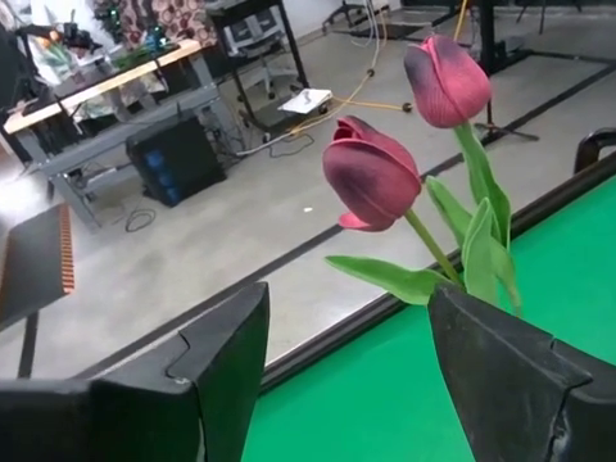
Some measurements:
Let me know the depth of the spot at (x=48, y=143).
A) 2.45 m B) 5.29 m
A)
How much depth separates the spot at (x=225, y=265) from the spot at (x=86, y=222)?
A) 0.72 m B) 1.52 m
A)
Depth of the spot at (x=570, y=336) from the viewer?
A) 0.22 m B) 0.12 m C) 0.40 m
C)
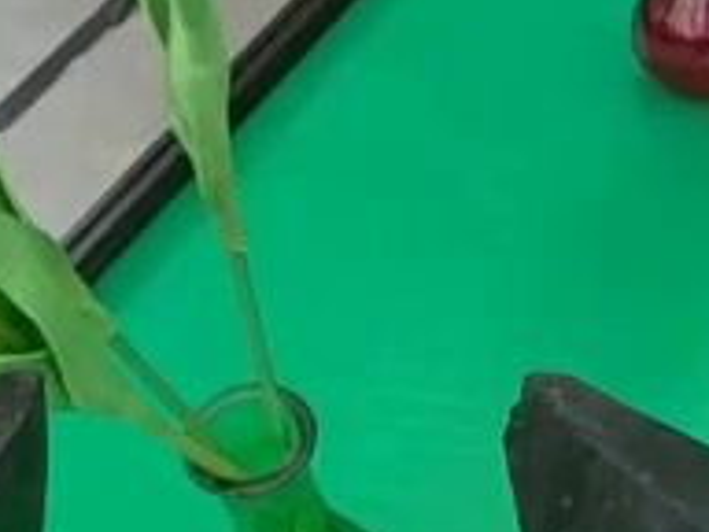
Let me know the depth of the spot at (x=293, y=64).
A) 1.09 m B) 0.64 m
B)
How much depth separates the spot at (x=345, y=478) from the spot at (x=670, y=160)?
A) 0.19 m B) 0.09 m
B)
Depth of the spot at (x=703, y=212) from the viewer?
A) 1.11 m B) 0.52 m
B)
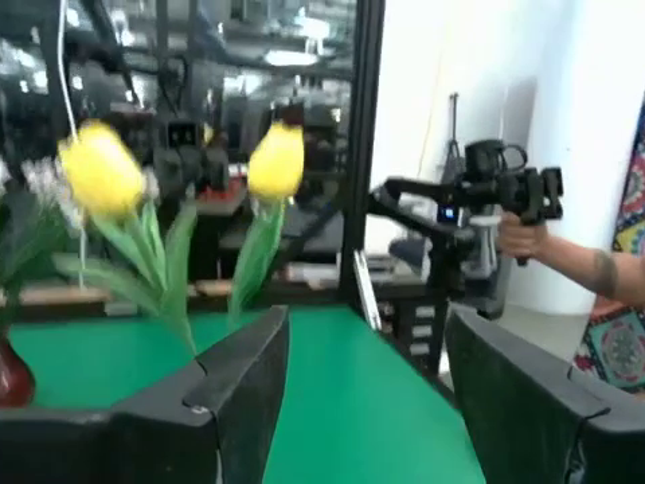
Let me know the depth of the spot at (x=335, y=385).
A) 1.05 m B) 0.57 m
B)
How much depth separates the spot at (x=77, y=320) from the spot at (x=626, y=127)?
A) 2.80 m B) 4.37 m C) 1.80 m
C)
Depth of the spot at (x=598, y=94) from the viewer?
A) 2.58 m B) 1.49 m
A)
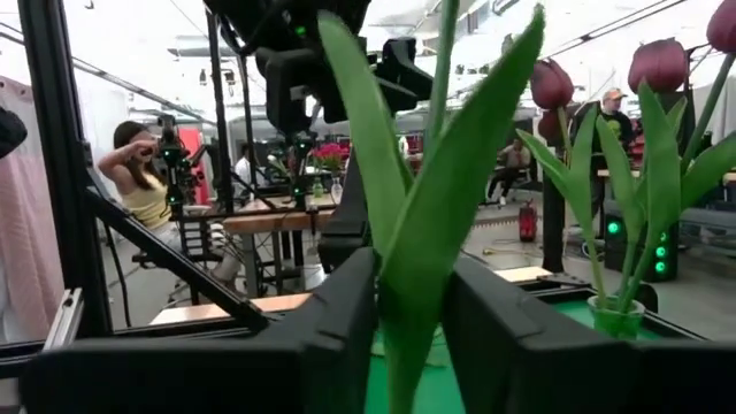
Let me know the depth of the spot at (x=666, y=315).
A) 4.86 m B) 2.22 m C) 1.01 m
B)
How much depth separates the spot at (x=92, y=179) from the spot at (x=31, y=209)?
A) 3.86 m B) 0.55 m C) 1.05 m D) 2.01 m
D)
Depth of the spot at (x=694, y=148) from the viewer?
A) 0.38 m B) 0.13 m C) 0.22 m
C)
